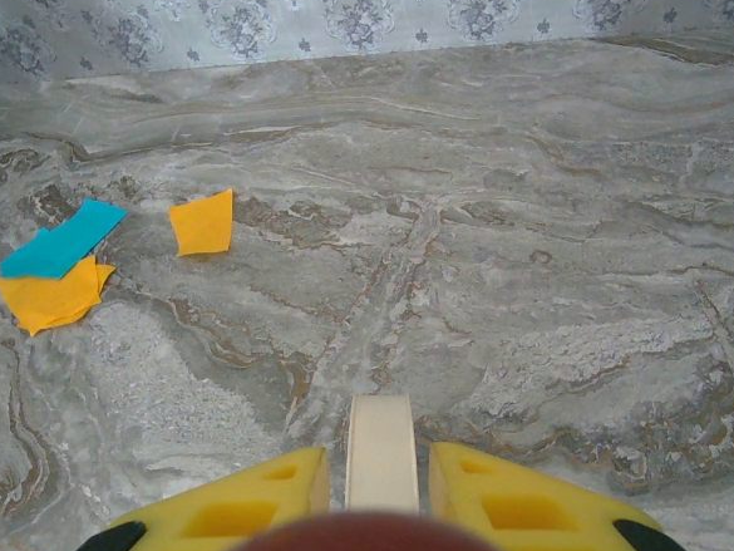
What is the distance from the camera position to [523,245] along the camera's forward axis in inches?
13.23

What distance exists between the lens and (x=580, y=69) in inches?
17.51

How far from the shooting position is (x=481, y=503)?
0.224 ft

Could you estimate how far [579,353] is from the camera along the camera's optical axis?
286mm

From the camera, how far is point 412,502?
8.4 centimetres

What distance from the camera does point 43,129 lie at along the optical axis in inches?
18.79

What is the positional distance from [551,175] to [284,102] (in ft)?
0.824

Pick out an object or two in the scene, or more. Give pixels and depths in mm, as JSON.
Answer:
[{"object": "handle", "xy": [380, 422], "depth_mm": 100}]

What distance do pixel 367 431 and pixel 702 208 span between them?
0.345 meters

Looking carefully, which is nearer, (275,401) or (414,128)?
(275,401)

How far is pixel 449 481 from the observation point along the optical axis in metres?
0.074

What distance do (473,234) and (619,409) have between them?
0.146m

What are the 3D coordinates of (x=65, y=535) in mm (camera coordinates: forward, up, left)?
(257, -138, 159)

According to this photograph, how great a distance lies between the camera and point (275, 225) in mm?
371

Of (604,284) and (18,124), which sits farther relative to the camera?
(18,124)

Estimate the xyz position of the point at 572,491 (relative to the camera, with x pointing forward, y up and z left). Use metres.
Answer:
(0.070, -0.031, -0.030)

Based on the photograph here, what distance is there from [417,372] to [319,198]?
16.3 centimetres

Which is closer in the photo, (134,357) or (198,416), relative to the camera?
(198,416)
